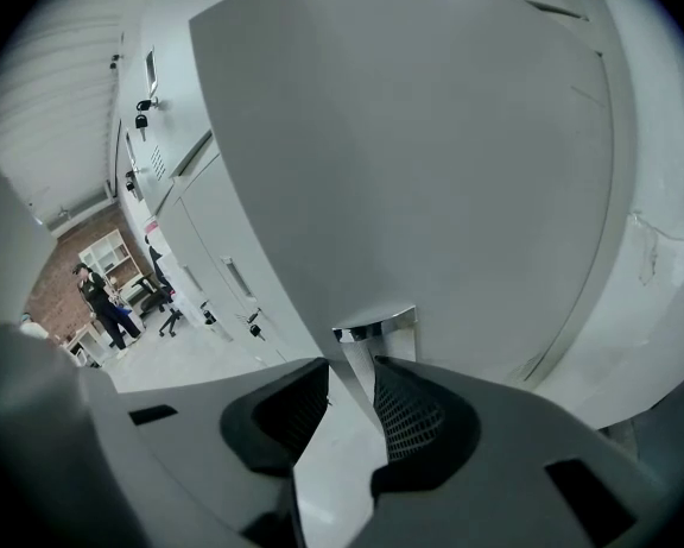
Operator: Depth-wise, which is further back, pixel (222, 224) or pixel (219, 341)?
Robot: pixel (219, 341)
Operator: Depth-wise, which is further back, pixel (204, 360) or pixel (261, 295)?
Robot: pixel (204, 360)
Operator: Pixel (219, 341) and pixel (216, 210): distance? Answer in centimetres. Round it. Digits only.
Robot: 159
